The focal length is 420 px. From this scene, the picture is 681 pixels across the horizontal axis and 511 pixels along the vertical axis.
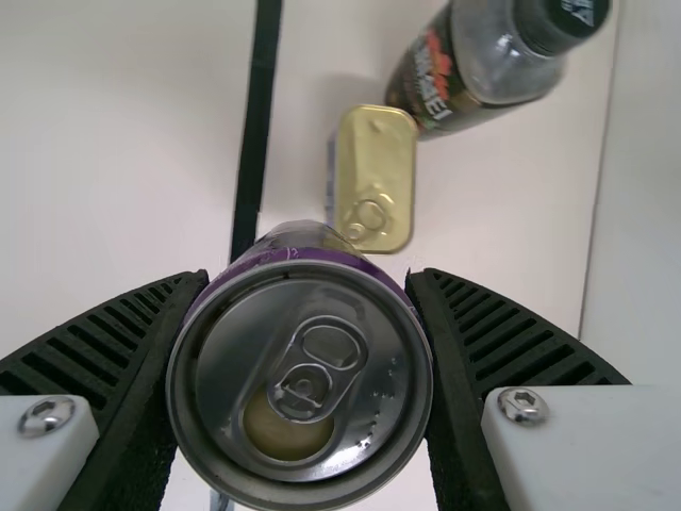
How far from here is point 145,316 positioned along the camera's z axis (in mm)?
94

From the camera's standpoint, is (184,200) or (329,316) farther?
(184,200)

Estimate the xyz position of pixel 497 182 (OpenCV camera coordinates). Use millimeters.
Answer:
(134, -62, 358)

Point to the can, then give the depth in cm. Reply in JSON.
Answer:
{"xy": [298, 383], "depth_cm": 8.5}

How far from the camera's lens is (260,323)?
86 mm

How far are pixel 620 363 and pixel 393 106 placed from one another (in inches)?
11.30

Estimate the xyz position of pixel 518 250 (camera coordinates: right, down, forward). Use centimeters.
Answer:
(15.5, -0.4, 36.6)

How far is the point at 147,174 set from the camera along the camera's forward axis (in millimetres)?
290

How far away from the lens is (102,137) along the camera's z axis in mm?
283

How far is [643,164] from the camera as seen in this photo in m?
0.35

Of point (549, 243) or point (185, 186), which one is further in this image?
point (549, 243)

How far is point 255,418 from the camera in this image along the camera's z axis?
86 millimetres

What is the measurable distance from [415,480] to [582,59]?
39.9 centimetres

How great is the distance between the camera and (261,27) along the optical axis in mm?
304

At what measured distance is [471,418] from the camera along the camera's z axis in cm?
6.9

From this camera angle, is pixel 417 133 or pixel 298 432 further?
pixel 417 133

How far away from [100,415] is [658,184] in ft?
1.33

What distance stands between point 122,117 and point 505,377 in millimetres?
300
